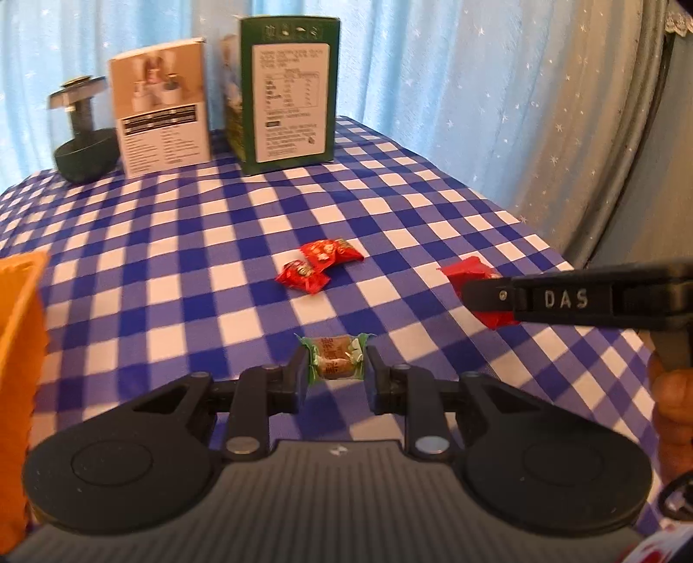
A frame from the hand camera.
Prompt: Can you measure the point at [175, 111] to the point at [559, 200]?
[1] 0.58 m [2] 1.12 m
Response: 2

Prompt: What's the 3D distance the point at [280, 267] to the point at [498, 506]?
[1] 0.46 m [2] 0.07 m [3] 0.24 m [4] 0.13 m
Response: 3

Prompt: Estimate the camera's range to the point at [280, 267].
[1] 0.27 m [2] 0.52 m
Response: 1

